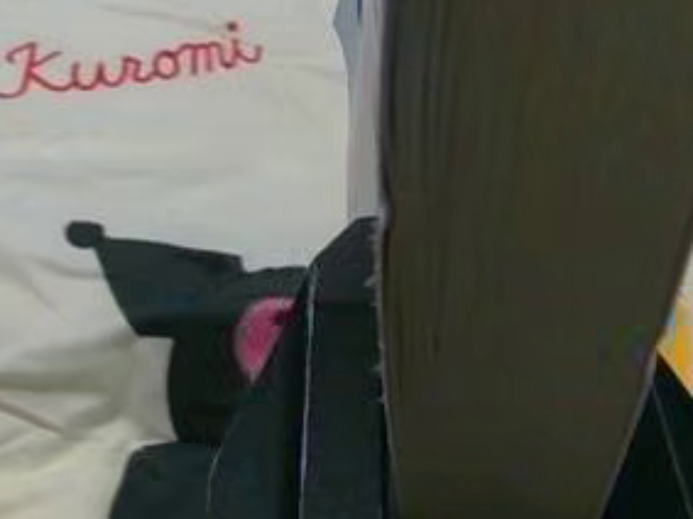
How far away from the viewer does the point at x=326, y=434 sit? [metres] No need to be exact. Answer in JSON.
=> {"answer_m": 0.07}
I'd like the distance from the camera to the book @ x=608, y=33. [metres] No need to be exact. Answer in JSON.
=> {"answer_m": 0.05}
Camera-to-point at x=121, y=255 range? [metres] No need to be exact. Answer in JSON.
=> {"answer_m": 0.48}
What distance is there between the point at x=194, y=128 and the book @ x=608, y=33? [metres] No need to be exact. Answer in JSON.
=> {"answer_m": 0.49}
What's the depth to the point at x=231, y=363? [metres] No need to be exact. Answer in JSON.
=> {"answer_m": 0.46}
What's the depth of the point at x=40, y=250 in this frame? [metres] No need to be exact. Answer in JSON.
=> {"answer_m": 0.48}
For the log: distance between the point at x=40, y=250 and the point at x=253, y=106? [metres] No need to be exact. Answer in JSON.
=> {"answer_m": 0.14}
In this picture, how far from the camera is the point at x=309, y=282? [metres] No need to be exact. Answer in JSON.
=> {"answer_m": 0.09}
